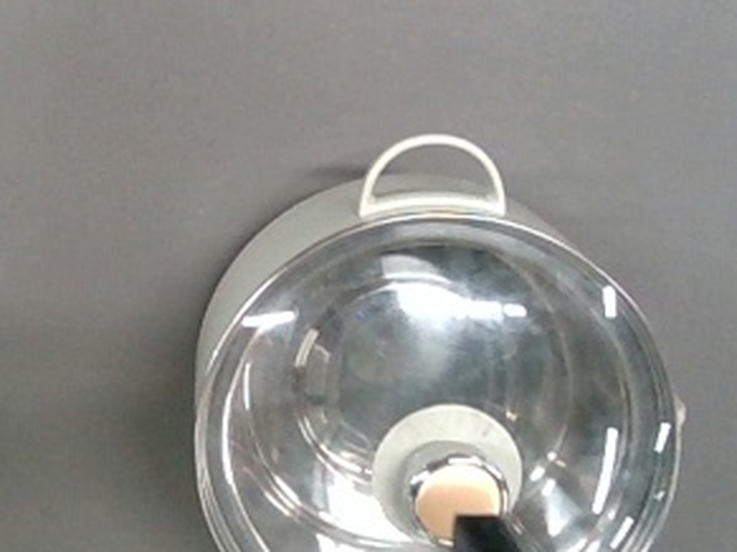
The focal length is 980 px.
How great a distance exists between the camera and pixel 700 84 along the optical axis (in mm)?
620

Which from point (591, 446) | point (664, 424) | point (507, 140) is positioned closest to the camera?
point (664, 424)

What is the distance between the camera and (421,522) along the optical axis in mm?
446

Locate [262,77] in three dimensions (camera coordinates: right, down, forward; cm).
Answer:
(-6.4, -12.0, 58.3)

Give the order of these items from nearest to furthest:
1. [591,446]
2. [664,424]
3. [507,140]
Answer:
[664,424]
[591,446]
[507,140]

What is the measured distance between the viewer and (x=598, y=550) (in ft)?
1.80

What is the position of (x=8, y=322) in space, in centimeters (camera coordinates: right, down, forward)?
(-22.6, 3.0, 59.5)

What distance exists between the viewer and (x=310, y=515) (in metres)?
0.58

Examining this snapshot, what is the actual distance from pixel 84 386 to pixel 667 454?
339 millimetres

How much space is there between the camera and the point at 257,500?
52.2 centimetres

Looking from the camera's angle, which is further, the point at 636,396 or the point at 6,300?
the point at 6,300

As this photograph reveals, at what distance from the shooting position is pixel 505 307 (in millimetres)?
586

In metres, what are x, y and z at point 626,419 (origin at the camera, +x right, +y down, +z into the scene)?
(0.133, 0.074, 0.551)

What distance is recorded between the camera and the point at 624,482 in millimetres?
558

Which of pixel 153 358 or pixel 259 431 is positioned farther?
pixel 153 358

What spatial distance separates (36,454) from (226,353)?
0.21m

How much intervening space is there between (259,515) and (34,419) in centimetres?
18.4

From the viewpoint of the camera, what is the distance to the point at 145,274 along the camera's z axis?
0.60m

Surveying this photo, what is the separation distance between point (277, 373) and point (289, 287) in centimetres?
9.2

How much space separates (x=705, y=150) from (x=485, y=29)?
0.15 m

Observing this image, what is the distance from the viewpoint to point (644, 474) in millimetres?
551

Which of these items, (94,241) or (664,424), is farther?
(94,241)

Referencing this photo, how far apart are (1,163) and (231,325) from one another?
20.1 centimetres
